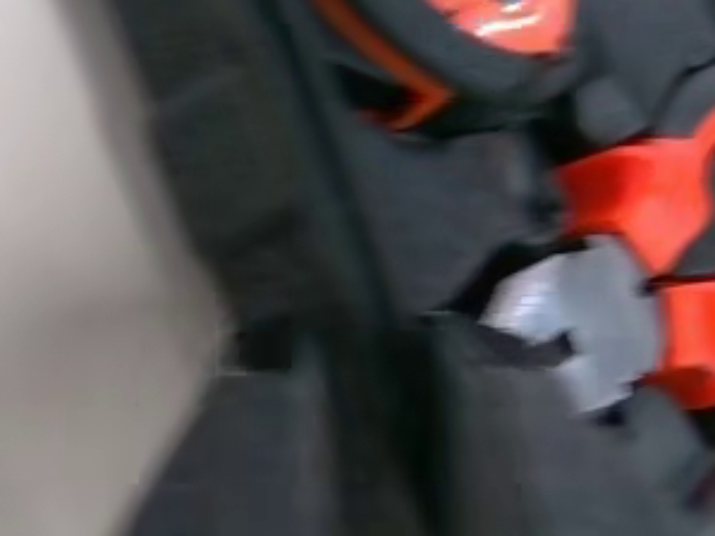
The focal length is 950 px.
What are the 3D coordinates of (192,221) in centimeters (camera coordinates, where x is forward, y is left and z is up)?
(11.1, 2.0, 0.6)

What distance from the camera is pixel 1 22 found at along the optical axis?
4.39 inches

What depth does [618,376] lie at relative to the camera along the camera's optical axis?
0.426 feet

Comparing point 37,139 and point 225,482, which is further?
point 37,139

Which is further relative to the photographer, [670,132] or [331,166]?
[670,132]

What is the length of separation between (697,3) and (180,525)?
152mm

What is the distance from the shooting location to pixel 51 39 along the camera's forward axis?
116 millimetres

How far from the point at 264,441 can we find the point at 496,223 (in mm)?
55

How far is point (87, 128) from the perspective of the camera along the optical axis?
0.116 metres

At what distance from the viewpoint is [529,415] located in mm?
81

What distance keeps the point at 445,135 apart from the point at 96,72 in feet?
0.148

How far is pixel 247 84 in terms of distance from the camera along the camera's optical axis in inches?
3.99

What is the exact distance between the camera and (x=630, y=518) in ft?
0.233

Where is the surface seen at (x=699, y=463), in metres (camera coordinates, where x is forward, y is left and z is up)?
(0.143, -0.051, -0.029)

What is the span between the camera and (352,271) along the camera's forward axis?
0.101 m

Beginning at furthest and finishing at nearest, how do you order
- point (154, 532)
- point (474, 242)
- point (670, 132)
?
point (670, 132) → point (474, 242) → point (154, 532)

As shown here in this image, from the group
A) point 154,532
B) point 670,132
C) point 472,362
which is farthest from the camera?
point 670,132

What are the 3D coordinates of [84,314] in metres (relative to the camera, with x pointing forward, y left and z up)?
(0.109, 0.032, -0.006)

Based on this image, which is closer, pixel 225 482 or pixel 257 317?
pixel 225 482

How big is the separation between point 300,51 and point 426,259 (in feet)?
0.090

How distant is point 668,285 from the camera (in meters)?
0.147

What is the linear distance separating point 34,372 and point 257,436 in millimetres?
39
